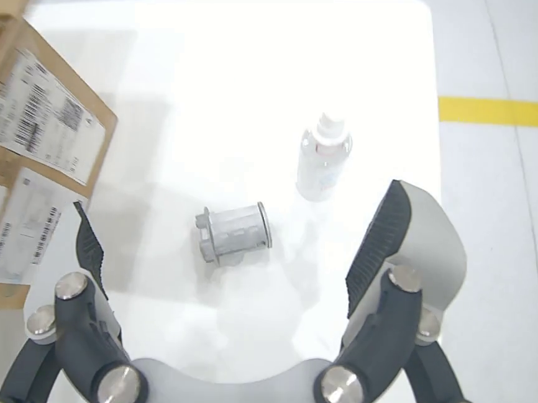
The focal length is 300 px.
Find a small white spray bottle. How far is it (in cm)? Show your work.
Location: (322, 160)
Edges: (299, 149), (344, 164)
Span in pixels = √((344 - 299)² + (164 - 149)²) = 47 px
True span ≈ 3.6 cm
Depth = focal length · true span / span in pixels = 300 · 3.6 / 47 = 23.0 cm
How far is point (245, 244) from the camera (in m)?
0.27
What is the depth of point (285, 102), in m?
0.35
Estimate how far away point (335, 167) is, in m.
0.24
